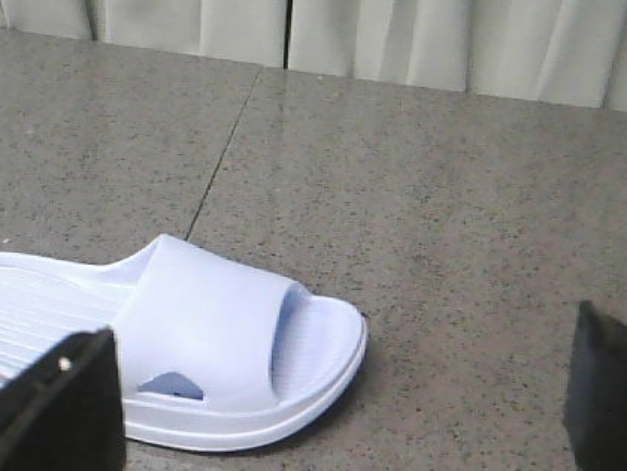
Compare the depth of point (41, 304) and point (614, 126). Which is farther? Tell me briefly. The more distant is point (614, 126).
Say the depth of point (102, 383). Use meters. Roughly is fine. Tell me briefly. 0.11 meters or so.
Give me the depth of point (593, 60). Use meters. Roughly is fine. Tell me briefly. Around 0.71 meters.
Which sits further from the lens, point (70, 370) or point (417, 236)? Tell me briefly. That's point (417, 236).
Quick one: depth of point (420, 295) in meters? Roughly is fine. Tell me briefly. The depth is 0.48 meters.
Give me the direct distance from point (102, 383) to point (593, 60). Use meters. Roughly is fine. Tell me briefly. roughly 0.70 meters
